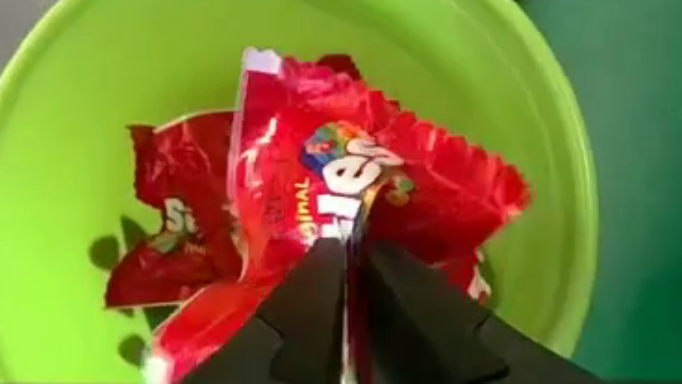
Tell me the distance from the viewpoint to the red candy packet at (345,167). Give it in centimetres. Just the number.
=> 11.2
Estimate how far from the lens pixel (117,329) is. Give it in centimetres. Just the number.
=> 17.8
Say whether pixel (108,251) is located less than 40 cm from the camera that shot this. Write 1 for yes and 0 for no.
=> 1
